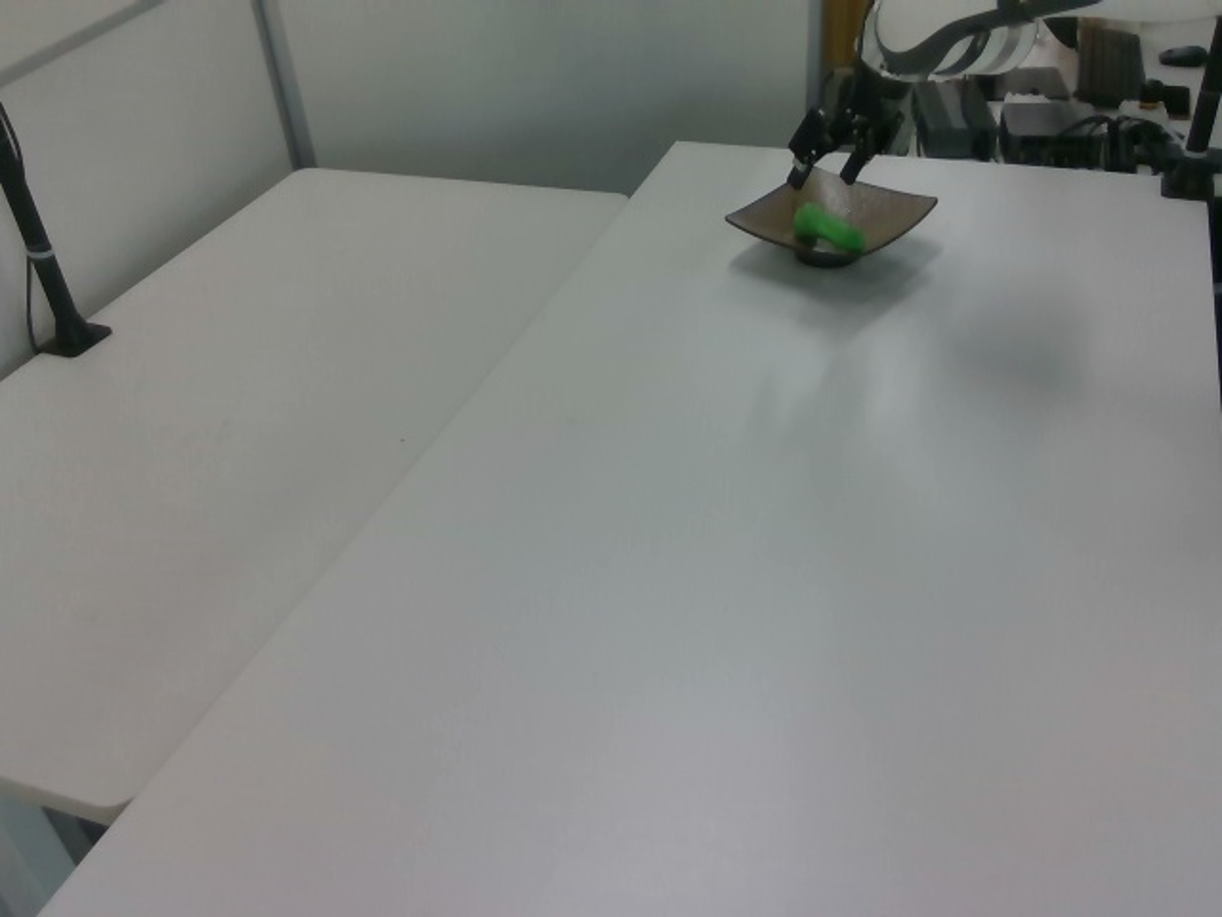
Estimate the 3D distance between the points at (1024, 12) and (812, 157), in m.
0.352
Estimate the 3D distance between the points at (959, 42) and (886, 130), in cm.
29.8
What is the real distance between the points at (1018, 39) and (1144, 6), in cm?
18.0
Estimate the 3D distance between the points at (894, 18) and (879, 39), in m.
0.030
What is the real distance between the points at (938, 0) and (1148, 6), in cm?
19.1
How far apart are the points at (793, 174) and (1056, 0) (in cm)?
41.8
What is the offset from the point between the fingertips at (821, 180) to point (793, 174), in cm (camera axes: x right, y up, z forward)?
-4.2, -0.2, -3.8
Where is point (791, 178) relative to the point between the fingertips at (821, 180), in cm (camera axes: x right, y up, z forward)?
-4.4, -0.6, -3.5
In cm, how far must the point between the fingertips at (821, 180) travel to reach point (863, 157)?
5.8
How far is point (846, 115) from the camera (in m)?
1.358
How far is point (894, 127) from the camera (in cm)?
142.2
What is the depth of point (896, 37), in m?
1.157
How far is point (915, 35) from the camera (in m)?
1.143
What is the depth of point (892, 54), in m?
1.171
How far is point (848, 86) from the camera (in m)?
1.343
